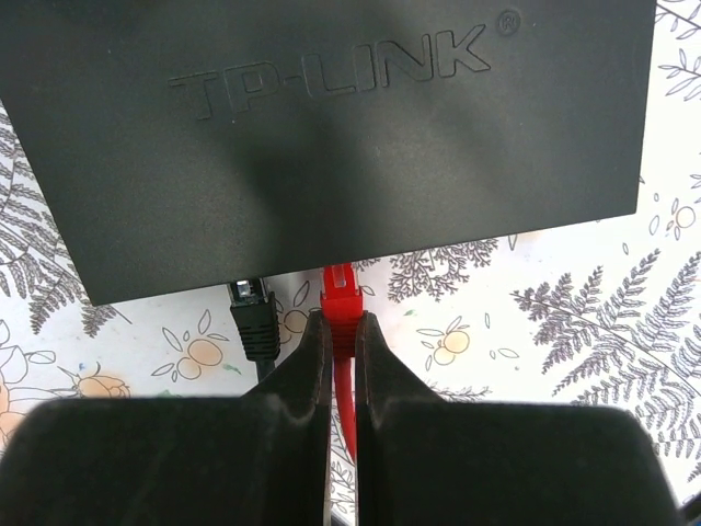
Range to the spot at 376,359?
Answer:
Approximately 9.9 cm.
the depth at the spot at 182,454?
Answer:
Approximately 3.2 cm.
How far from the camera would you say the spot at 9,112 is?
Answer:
Approximately 10.1 cm.
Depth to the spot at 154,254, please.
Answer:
Approximately 11.6 cm.
